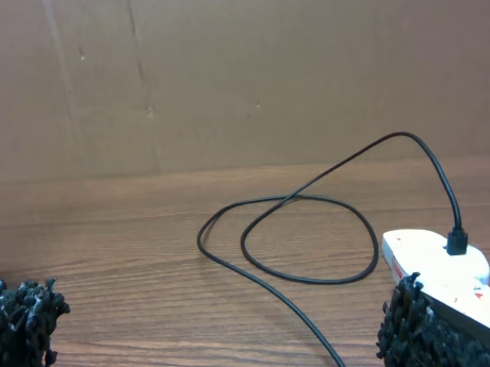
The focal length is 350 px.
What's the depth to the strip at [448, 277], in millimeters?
Somewhere near 267 mm.
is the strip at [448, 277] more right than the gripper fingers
yes
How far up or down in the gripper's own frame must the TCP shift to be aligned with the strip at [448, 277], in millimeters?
Move the gripper 113 mm down.
